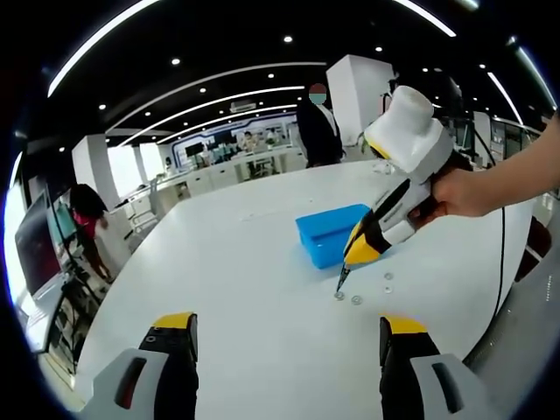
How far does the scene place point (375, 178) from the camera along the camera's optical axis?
764mm

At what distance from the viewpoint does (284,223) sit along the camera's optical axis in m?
0.513

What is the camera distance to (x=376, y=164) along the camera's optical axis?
3.507ft

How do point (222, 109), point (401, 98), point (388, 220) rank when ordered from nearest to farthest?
point (401, 98), point (388, 220), point (222, 109)

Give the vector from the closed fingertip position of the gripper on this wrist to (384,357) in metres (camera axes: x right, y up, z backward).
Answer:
(0.046, -0.009, 0.047)

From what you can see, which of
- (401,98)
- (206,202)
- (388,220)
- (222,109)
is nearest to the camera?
(401,98)

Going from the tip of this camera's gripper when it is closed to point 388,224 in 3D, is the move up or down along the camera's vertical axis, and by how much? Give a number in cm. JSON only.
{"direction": "up", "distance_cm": 6.1}

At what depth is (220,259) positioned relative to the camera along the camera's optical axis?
401 mm

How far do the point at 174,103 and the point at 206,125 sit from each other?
156.1 centimetres

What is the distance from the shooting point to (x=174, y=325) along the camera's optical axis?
7.5cm

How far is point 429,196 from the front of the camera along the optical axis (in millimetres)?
140

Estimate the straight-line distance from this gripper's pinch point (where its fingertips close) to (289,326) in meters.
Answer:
0.140

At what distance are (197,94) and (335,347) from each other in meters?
4.665

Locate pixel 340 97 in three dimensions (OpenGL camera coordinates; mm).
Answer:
(943, 2390, -2700)

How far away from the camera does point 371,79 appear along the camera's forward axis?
2132mm

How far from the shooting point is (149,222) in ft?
5.238

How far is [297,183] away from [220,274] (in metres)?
0.616

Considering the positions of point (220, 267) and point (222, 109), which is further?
point (222, 109)

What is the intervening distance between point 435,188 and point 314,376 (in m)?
0.237

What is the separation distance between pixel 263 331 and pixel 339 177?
790 mm

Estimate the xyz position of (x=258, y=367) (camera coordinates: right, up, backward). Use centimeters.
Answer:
(-3.9, -17.3, -17.8)

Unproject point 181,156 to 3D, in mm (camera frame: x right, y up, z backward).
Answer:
(-3216, 2104, -4507)

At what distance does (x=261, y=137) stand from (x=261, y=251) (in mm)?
4809

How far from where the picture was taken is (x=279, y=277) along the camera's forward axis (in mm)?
324

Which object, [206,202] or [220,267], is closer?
[220,267]

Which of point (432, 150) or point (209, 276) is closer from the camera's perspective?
point (432, 150)

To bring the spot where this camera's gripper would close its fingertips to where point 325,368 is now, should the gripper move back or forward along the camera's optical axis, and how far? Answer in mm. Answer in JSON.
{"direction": "forward", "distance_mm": 50}
